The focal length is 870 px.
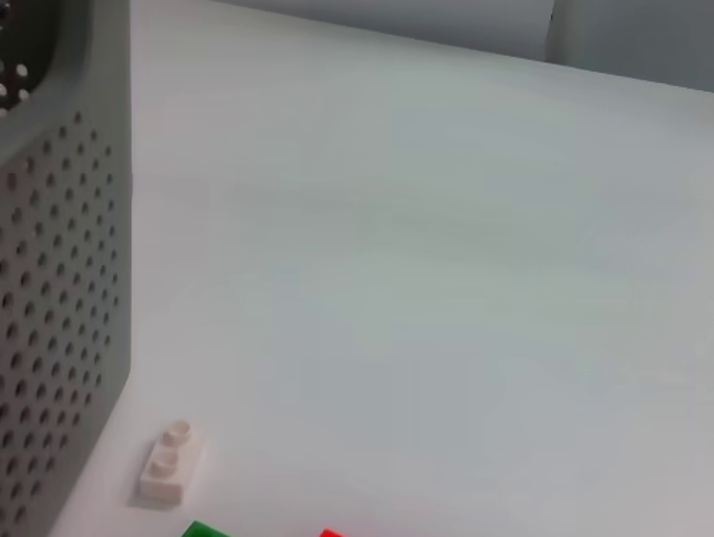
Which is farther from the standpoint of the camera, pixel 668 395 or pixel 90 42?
pixel 668 395

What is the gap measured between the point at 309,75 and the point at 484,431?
0.378m

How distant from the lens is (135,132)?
55.6cm

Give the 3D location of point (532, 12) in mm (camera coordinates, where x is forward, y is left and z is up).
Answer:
(761, -155, 226)

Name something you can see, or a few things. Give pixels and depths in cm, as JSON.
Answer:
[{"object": "bin wall", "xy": [20, 302], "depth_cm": 23.9}, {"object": "white block", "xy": [170, 460], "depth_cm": 32.4}]

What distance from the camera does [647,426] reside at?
1.243 ft

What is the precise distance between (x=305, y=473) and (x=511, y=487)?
0.081 m

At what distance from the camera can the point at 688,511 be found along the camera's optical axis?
0.341 m

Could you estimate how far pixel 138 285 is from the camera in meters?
0.425

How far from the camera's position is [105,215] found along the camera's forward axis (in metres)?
0.290

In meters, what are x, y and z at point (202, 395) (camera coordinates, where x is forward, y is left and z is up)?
(0.368, 0.064, -0.053)

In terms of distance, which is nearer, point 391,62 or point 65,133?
point 65,133

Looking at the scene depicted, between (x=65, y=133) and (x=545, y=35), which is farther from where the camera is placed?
(x=545, y=35)

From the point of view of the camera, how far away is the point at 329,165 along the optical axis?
0.546 m

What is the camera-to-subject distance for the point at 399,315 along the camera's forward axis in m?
0.426

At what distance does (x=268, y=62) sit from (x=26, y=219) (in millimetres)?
467

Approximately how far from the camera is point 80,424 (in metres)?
0.300

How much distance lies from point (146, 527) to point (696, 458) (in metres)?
0.222
